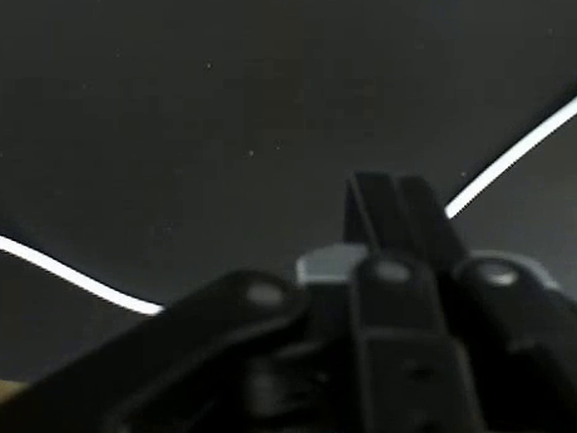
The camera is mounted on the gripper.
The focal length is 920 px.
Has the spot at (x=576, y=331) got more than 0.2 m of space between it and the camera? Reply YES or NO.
NO.
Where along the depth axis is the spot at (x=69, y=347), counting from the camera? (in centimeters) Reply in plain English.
Seen from the camera, the spot at (x=69, y=347) lies at a depth of 61 cm.
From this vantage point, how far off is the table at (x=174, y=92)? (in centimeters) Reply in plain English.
Looking through the camera, the table at (x=174, y=92) is about 50 cm away.
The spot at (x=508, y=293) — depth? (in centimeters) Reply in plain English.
The spot at (x=508, y=293) lies at roughly 13 cm from the camera.
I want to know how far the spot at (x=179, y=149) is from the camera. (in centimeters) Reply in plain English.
The camera sees the spot at (x=179, y=149) at a depth of 52 cm.
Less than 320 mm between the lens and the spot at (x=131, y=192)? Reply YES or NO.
NO.
